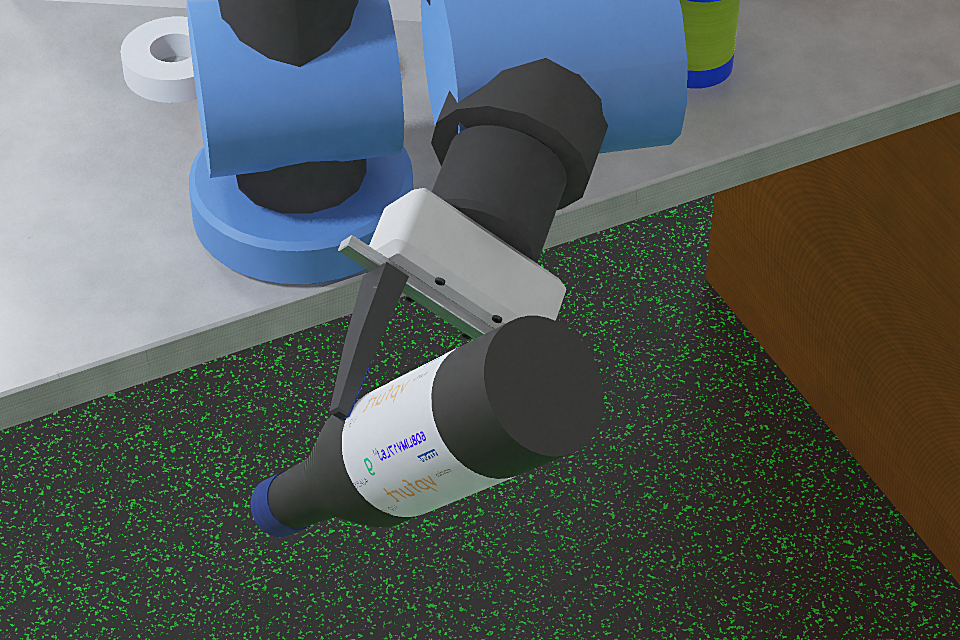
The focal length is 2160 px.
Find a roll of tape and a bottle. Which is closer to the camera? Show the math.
Roll of tape: at (150, 66), depth ~ 144.3 cm
Bottle: at (444, 431), depth ~ 89.8 cm
Depths: 89.8 < 144.3
Closer to the camera: bottle
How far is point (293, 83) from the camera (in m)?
1.240
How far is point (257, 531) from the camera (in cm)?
239.8
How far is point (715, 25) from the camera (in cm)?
142.5
